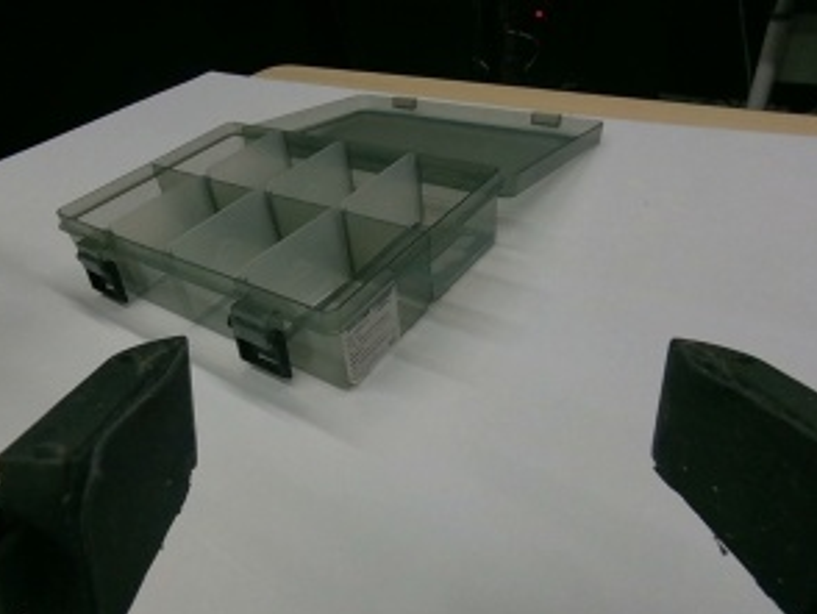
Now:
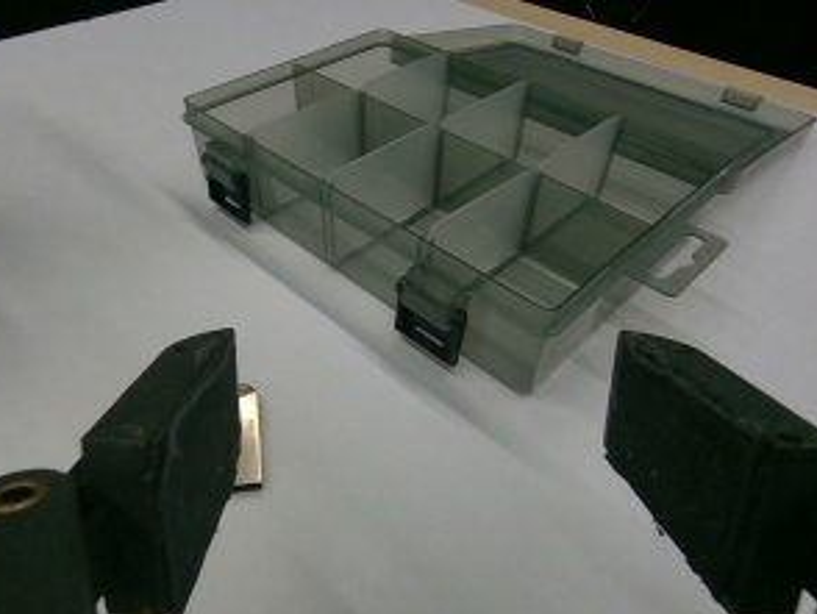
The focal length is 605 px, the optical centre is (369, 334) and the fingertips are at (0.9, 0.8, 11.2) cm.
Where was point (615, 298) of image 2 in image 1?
[421, 297]
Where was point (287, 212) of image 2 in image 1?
[159, 286]
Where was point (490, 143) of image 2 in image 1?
[313, 195]
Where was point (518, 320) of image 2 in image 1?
[318, 328]
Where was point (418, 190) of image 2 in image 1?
[262, 246]
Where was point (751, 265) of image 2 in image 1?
[548, 250]
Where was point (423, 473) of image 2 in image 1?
[262, 467]
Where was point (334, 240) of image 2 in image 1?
[190, 300]
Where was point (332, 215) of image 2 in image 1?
[179, 279]
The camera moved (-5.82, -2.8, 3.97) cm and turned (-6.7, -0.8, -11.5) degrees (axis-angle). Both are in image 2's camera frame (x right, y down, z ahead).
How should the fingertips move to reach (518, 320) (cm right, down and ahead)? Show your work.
In image 1: (318, 328)
Lens distortion: small
Without the rotation = (318, 328) rotated by (6.7, 0.8, 11.5) degrees = (335, 248)
Disparity in x = 335 − 518 = -183 px
Pixels from centre = 335 − 369 = -34 px
Depth = (focal length × move right − pixels from centre × move ahead) ÷ disparity = (605 × (-5.82) − (-34) × 3.97) ÷ (-183) = (-3521.1 − (-134.98)) ÷ (-183) = -3386.12 ÷ (-183) = 18.5 cm
Right of the camera = (x − centre x) × depth ÷ focal length = (518 − 369) × 18.5 ÷ 605 = 4.6 cm
Down from the camera = (y − centre y) × depth ÷ focal length = (320 − 334) × 18.5 ÷ 605 = -0.4 cm
Offset = (right, down, depth) − fingertips = (4.6, -0.4, 18.5) − (0.9, 0.8, 11.2) = (3.7, -1.2, 7.3) cm
Between the fingers? no
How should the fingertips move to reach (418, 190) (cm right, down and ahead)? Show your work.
In image 1: (262, 246)
Lens distortion: small
Without the rotation = (262, 246) rotated by (6.7, 0.8, 11.5) degrees = (295, 153)
Disparity in x = 295 − 418 = -123 px
Pixels from centre = 295 − 369 = -74 px
Depth = (focal length × move right − pixels from centre × move ahead) ÷ disparity = (605 × (-5.82) − (-74) × 3.97) ÷ (-123) = (-3521.1 − (-293.78)) ÷ (-123) = -3227.32 ÷ (-123) = 26.2 cm
Right of the camera = (x − centre x) × depth ÷ focal length = (418 − 369) × 26.2 ÷ 605 = 2.1 cm
Down from the camera = (y − centre y) × depth ÷ focal length = (190 − 334) × 26.2 ÷ 605 = -6.2 cm
Offset = (right, down, depth) − fingertips = (2.1, -6.2, 26.2) − (0.9, 0.8, 11.2) = (1.2, -7.0, 15.0) cm
Between the fingers? no
